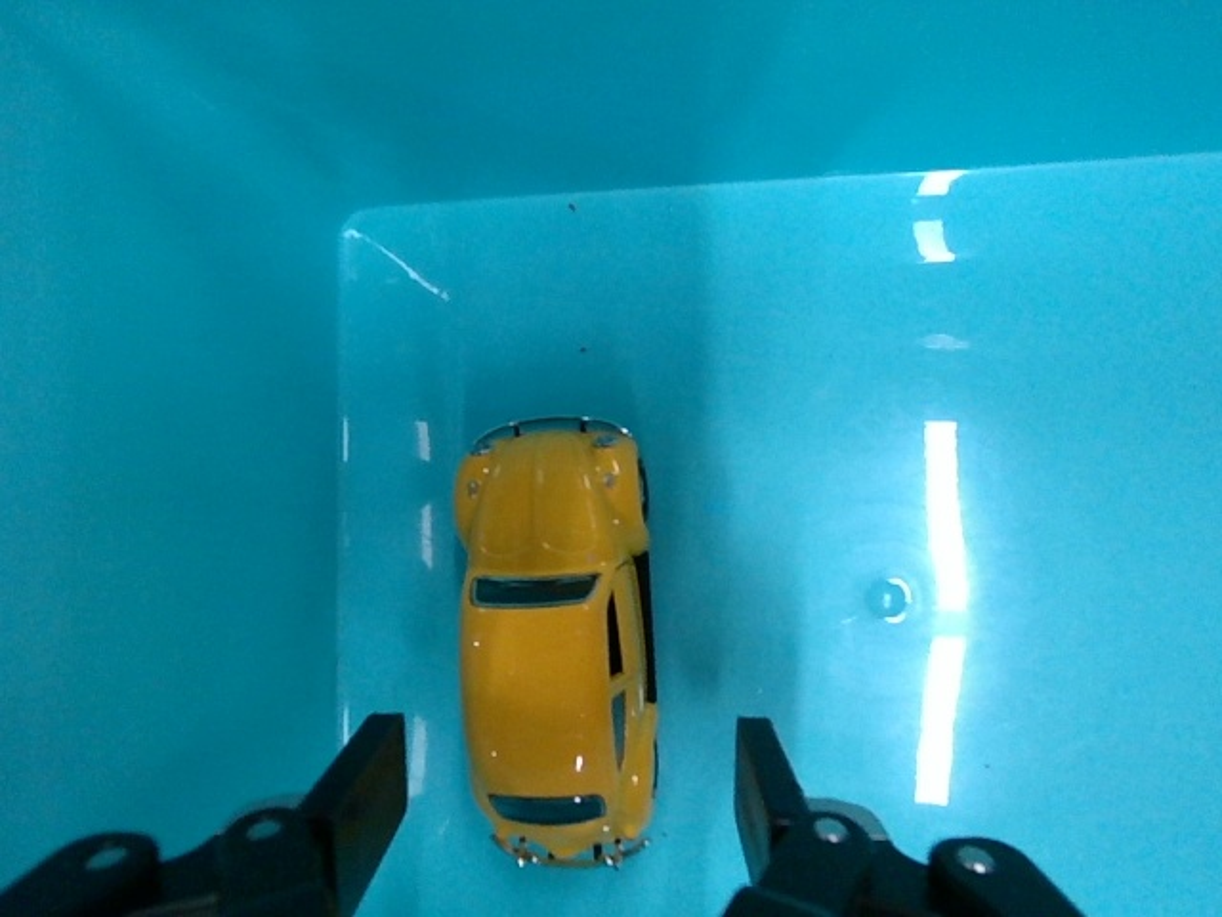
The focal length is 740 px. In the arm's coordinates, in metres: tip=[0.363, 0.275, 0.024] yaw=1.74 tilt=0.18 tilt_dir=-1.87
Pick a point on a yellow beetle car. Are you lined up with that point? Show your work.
Yellow beetle car: at (556, 642)
Going straight down, the gripper lands at: (570, 746)
Gap right in the picture ~ -0.002 m
Gap up in the picture ~ 0.025 m
Picture right, in the arm's axes = (cos(yaw), sin(yaw)) = (cos(1.74), sin(1.74)) = (-0.168, 0.986)
Picture up, in the arm's axes = (-sin(yaw), cos(yaw)) = (-0.986, -0.168)
Move = gap right * picture right + gap up * picture up = -0.002 * (-0.168, 0.986) + 0.025 * (-0.986, -0.168) = (-0.024, -0.006) m
Target = tip + move = (0.363, 0.275) + (-0.024, -0.006) = (0.339, 0.269) m
Length of the move = sqrt((-0.024)**2 + (-0.006)**2) = 0.025 m
Lined up (within 0.02 m)? 0.025 >= 0.02, so no
